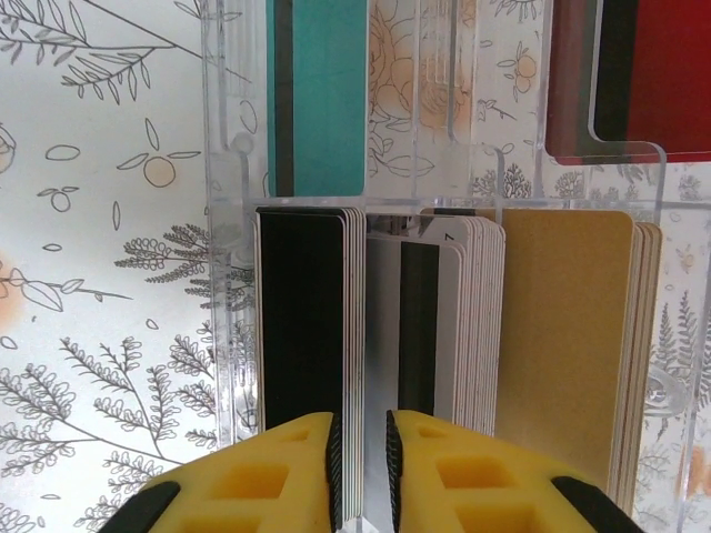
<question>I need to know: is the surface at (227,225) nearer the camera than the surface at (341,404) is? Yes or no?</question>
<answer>no</answer>
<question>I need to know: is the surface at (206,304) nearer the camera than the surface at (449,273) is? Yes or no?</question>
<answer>no</answer>
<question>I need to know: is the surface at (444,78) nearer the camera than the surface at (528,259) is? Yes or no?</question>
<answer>no</answer>
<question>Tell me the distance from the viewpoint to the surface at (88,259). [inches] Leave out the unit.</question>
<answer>5</answer>
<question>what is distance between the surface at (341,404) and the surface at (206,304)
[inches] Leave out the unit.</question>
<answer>3</answer>
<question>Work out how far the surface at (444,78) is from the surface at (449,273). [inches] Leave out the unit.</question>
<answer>5</answer>
